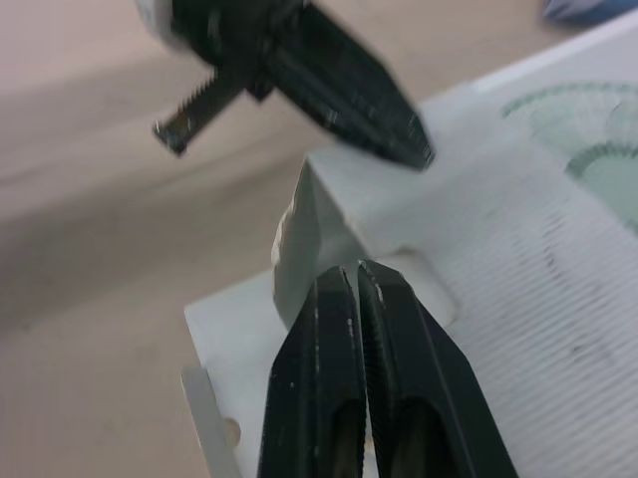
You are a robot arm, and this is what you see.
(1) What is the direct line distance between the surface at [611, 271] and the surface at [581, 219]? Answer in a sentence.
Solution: The direct distance between the surface at [611, 271] and the surface at [581, 219] works out to 0.020 m.
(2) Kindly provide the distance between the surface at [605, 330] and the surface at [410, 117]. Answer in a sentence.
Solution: The real-world distance between the surface at [605, 330] and the surface at [410, 117] is approximately 0.099 m.
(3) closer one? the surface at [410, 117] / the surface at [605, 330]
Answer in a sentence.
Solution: Checking the surface at [410, 117] against the surface at [605, 330], the one with less depth is the surface at [605, 330].
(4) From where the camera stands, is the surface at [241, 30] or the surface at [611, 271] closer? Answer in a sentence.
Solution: Checking the surface at [241, 30] against the surface at [611, 271], the one with less depth is the surface at [611, 271].
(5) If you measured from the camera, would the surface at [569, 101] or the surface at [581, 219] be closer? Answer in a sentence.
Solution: When the surface at [569, 101] and the surface at [581, 219] are compared by distance to the camera, the closer is the surface at [581, 219].
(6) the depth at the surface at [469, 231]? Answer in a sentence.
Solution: The surface at [469, 231] has a depth from the camera of 0.135 m.
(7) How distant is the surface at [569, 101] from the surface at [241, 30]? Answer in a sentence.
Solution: Taking depth into account, the surface at [241, 30] and the surface at [569, 101] are 0.137 m apart.
